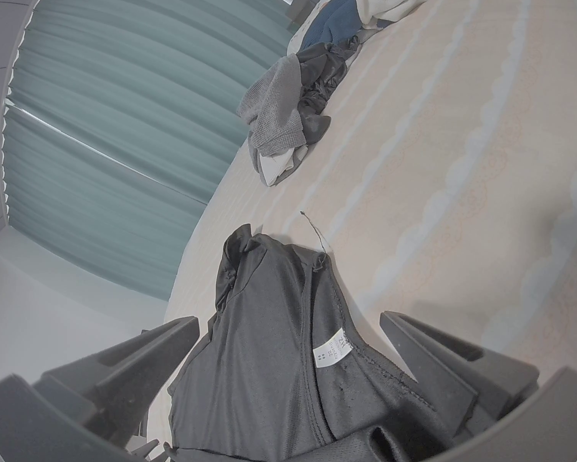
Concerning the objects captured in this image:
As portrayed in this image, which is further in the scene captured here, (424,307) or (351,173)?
(351,173)

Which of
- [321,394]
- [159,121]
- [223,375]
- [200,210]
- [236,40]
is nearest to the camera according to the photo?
[321,394]

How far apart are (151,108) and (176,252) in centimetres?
137.6

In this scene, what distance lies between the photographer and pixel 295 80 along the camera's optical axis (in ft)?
0.971

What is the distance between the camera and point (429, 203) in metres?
0.121

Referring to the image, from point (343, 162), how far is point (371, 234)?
0.106 metres

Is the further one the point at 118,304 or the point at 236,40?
the point at 118,304

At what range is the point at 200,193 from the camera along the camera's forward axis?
63.36 inches

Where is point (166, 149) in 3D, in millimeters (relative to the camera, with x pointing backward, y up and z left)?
(-1320, 621, 953)

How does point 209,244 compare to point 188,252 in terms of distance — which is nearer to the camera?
point 209,244

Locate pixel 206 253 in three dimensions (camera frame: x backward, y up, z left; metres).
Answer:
(-0.644, -0.079, 0.276)

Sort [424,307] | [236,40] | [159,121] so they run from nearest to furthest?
[424,307], [236,40], [159,121]

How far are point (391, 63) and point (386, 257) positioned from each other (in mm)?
271

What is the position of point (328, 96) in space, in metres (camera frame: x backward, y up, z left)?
(-0.328, 0.254, -0.077)

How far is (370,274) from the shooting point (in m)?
0.142

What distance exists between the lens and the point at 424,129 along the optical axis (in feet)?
0.459

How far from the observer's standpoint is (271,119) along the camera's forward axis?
282 millimetres

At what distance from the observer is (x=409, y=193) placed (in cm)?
13.7

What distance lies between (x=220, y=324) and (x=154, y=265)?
84.33 inches

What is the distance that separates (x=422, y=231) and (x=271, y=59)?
160.7 cm

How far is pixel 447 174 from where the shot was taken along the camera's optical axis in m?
0.114

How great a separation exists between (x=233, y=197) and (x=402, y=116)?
54.3 cm

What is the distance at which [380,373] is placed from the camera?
98 mm
